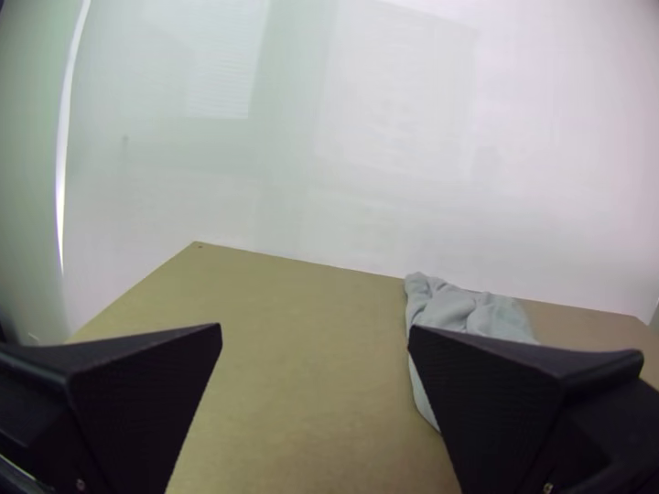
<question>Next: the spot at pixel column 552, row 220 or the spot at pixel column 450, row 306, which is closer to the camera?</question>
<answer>spot at pixel column 450, row 306</answer>
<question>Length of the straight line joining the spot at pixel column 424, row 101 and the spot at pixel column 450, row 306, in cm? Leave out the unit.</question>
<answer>35.8</answer>
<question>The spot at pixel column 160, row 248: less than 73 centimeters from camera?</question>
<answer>Yes</answer>
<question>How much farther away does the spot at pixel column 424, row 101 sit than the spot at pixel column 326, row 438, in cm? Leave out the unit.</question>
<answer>29.3</answer>
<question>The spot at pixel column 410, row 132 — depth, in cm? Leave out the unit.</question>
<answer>52.6</answer>
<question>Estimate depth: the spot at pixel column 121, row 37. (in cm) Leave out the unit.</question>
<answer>45.7</answer>
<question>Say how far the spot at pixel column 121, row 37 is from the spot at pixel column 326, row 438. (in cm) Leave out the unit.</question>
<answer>78.9</answer>
